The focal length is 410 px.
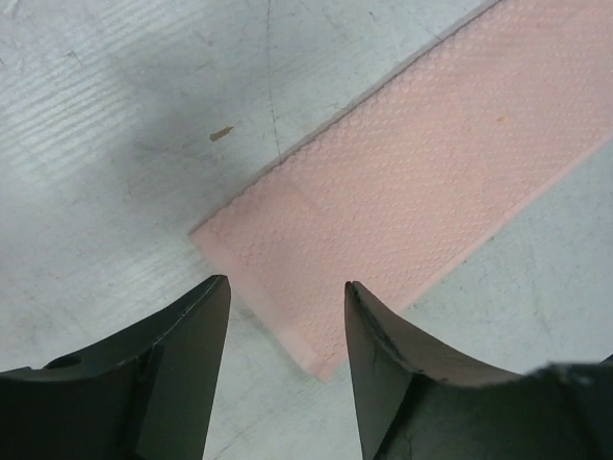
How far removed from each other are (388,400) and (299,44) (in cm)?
17.6

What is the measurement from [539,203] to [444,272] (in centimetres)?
8.5

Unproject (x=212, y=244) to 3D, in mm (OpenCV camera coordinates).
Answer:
(-50, 7, 217)

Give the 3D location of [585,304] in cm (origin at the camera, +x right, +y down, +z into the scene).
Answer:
(23.1, 6.2, 33.8)

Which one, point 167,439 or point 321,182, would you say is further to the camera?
point 321,182

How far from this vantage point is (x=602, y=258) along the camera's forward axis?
32.6 centimetres

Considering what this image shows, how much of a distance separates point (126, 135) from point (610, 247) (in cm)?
35.7

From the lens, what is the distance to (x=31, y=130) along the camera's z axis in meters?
0.17

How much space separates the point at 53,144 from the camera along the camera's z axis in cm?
17.8

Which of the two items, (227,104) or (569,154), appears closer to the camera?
(227,104)

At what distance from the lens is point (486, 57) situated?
9.23 inches

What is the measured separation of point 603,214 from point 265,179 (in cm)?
26.4

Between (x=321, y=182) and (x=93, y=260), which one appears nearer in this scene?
(x=93, y=260)

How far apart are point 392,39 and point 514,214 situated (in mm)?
148

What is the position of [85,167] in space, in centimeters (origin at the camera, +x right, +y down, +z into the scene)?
(-10.1, -2.9, 18.5)

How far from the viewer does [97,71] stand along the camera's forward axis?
0.576 feet

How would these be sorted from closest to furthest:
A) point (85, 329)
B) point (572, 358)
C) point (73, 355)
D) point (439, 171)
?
point (73, 355)
point (85, 329)
point (439, 171)
point (572, 358)

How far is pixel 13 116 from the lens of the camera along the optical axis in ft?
0.56

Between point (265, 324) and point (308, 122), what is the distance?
119 millimetres

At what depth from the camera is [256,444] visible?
271 millimetres

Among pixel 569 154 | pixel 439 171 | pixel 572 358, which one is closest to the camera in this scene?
pixel 439 171

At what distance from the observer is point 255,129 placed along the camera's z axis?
0.675 feet

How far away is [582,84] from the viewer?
0.867 feet
